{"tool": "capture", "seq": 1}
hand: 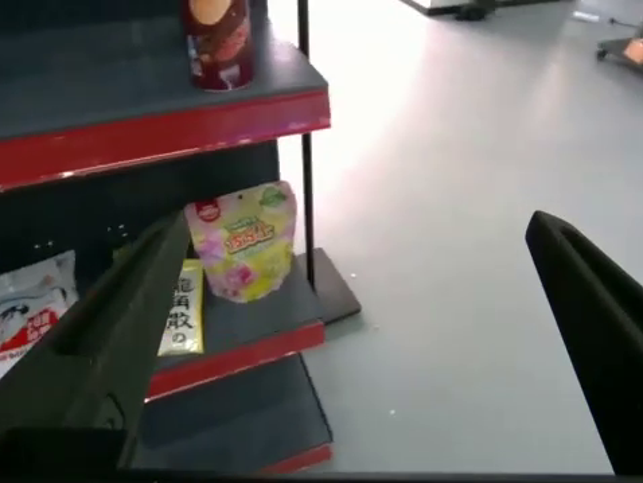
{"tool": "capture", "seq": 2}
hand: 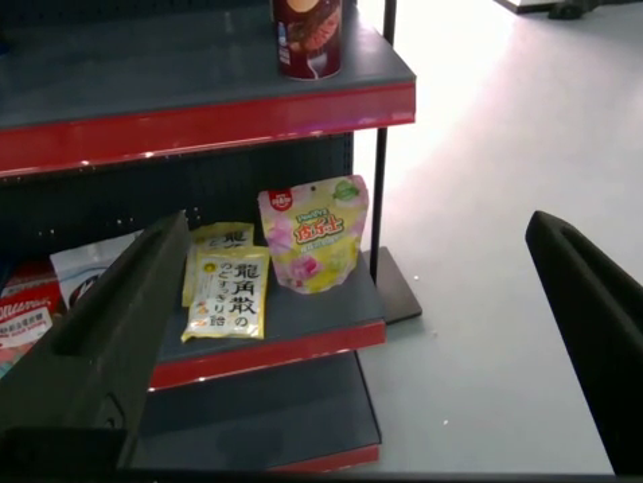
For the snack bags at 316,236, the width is 157 mm.
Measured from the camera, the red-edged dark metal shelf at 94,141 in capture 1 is 396 mm away.
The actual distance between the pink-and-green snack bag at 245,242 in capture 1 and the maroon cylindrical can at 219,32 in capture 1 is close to 366 mm.
